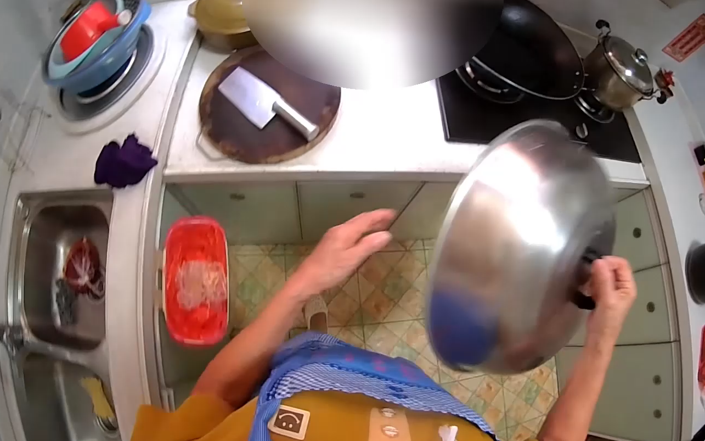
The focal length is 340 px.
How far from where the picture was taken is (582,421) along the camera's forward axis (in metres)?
0.303

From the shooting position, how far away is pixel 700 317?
2.094ft

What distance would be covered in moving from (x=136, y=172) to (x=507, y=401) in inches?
64.43

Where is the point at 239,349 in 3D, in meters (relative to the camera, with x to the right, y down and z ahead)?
(-0.139, 0.149, 0.363)

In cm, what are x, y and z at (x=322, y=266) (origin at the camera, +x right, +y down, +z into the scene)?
(-3.5, 5.2, 38.4)

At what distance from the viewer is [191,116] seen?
2.296 ft

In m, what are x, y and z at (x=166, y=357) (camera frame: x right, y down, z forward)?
(-0.405, 0.279, 0.591)

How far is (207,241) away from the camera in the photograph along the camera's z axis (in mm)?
722

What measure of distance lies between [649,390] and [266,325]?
1345 mm

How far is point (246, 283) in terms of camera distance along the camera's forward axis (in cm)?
134.0

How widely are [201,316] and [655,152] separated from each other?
5.787ft

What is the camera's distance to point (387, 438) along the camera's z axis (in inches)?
8.33

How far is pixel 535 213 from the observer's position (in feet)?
1.140

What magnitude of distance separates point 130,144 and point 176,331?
0.406 m

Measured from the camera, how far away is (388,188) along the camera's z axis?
0.921 meters

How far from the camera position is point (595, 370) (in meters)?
0.318

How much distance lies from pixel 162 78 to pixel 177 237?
370 mm
